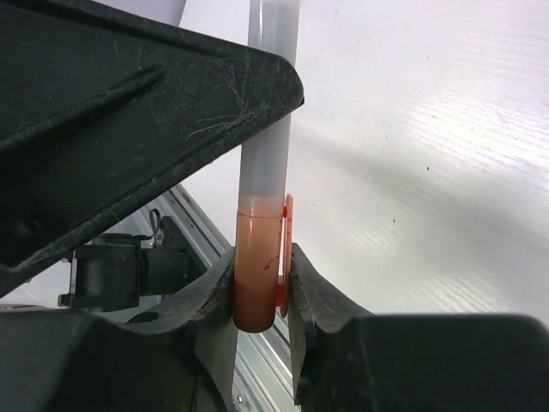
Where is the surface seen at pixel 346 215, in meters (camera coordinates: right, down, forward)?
(0.058, 0.006, 0.284)

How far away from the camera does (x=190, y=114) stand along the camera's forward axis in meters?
0.081

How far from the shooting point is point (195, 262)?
440 mm

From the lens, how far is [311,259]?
1.010 feet

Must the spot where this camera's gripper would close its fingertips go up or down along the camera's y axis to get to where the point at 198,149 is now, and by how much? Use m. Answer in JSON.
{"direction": "up", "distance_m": 0.033}

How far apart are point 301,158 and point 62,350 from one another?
307mm

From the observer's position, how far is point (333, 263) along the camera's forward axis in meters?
0.289

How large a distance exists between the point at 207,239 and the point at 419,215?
277 millimetres

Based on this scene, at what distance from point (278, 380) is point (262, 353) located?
0.106 ft

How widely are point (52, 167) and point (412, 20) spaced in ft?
0.894

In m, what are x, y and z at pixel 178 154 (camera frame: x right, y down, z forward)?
(-0.023, -0.013, 0.080)

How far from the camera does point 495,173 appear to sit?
0.204 metres

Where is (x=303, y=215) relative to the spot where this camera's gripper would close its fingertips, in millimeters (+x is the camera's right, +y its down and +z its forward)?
(31, -12, 171)

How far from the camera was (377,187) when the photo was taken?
0.265 meters

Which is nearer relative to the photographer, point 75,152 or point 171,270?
point 75,152

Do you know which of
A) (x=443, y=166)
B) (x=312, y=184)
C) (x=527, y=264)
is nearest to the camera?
(x=527, y=264)

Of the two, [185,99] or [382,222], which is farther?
[382,222]

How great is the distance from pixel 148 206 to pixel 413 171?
45.4 cm

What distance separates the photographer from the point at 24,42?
0.233ft

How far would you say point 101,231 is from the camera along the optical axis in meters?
0.071

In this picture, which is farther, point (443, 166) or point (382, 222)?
point (382, 222)

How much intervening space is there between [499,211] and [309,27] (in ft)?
0.819

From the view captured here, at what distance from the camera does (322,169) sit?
0.308 meters

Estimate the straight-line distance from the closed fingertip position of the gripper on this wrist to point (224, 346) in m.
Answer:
0.056

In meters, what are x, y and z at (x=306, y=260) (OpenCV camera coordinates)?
(0.011, 0.018, 0.120)

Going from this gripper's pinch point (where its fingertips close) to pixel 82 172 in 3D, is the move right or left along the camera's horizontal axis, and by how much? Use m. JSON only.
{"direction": "left", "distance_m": 0.038}

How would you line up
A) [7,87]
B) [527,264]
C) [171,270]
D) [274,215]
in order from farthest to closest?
[171,270] > [527,264] > [274,215] > [7,87]
